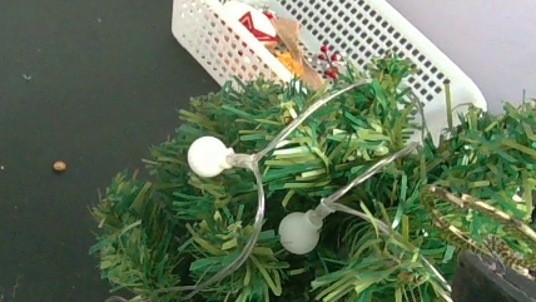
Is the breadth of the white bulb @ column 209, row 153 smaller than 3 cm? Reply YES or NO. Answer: YES
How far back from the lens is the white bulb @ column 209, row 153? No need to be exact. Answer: 18 cm
